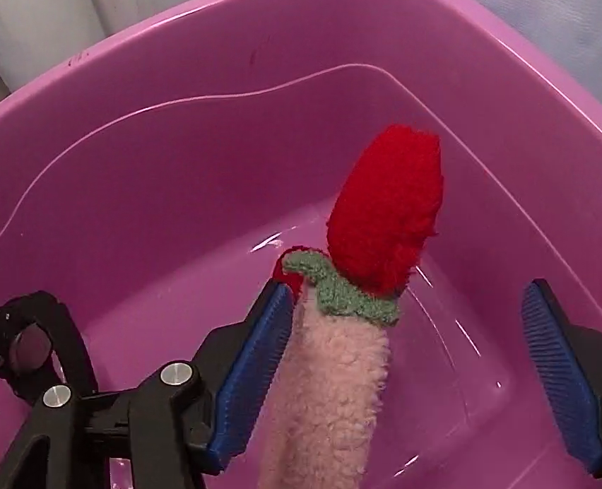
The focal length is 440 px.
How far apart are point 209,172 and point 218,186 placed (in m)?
0.015

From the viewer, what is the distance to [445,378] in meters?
0.270

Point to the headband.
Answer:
(328, 427)

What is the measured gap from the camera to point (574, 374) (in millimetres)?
72

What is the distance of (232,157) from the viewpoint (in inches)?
10.45

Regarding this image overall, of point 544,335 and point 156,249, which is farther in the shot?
point 156,249

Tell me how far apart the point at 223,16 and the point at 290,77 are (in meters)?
0.058

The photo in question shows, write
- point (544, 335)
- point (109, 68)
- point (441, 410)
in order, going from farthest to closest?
point (441, 410), point (109, 68), point (544, 335)

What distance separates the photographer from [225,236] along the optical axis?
319 mm

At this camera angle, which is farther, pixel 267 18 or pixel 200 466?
pixel 267 18

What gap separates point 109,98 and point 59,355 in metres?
0.130

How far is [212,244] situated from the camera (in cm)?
31.9

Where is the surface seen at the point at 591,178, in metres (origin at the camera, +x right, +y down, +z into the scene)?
(0.109, -0.023, 0.137)

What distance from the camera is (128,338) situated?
0.313 metres

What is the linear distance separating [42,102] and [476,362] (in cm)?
29.9

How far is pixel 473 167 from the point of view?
20.6cm

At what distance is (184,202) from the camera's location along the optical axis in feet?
0.907

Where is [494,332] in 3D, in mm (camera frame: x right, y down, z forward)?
(122, 60, 258)
